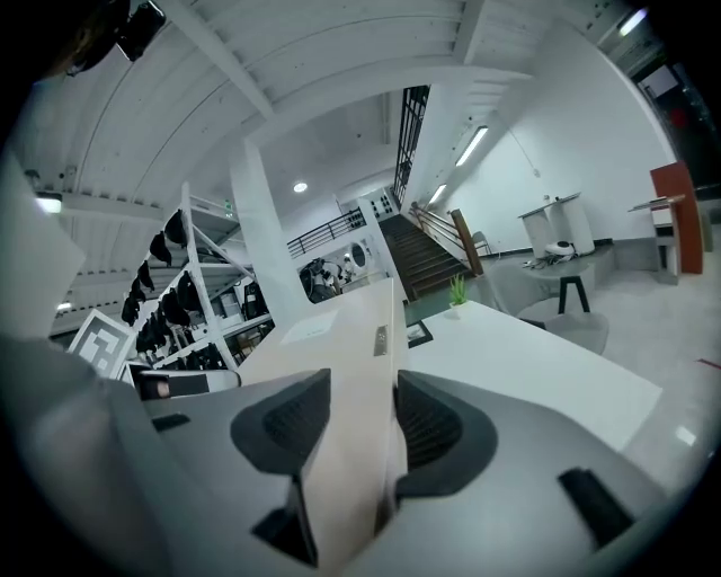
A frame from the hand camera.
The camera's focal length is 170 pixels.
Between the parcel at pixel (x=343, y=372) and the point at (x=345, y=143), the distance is 724.1 cm.
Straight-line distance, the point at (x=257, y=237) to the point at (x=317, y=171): 646.5 cm.
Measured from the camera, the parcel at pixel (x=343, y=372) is 11.6 cm away.
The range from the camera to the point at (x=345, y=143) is 497.9 cm.
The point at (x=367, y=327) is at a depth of 14.8 cm.
